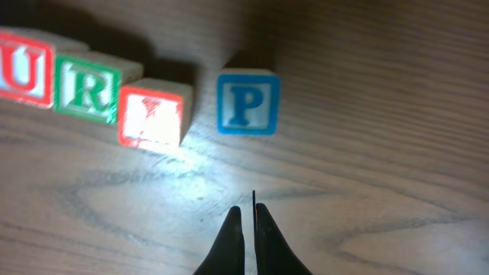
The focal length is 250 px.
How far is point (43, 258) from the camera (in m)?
0.19
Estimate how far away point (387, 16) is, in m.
0.14
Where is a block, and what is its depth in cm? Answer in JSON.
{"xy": [31, 46], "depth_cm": 10.8}
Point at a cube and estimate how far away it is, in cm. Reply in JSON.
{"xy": [248, 86], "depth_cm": 11.6}
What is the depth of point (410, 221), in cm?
18.4
